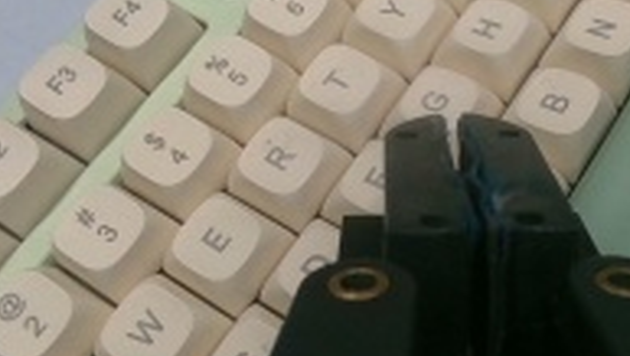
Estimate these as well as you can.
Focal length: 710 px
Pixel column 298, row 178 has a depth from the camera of 5.1in.
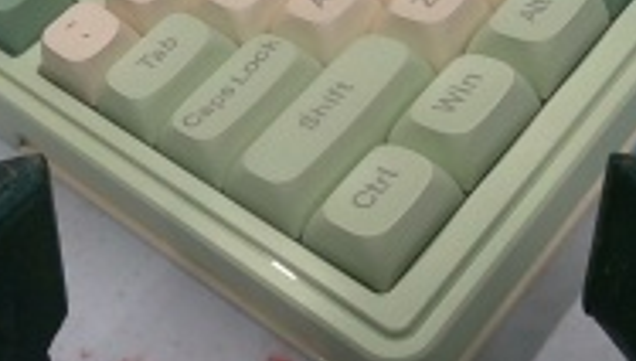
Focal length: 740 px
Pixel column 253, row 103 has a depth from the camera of 5.4in.
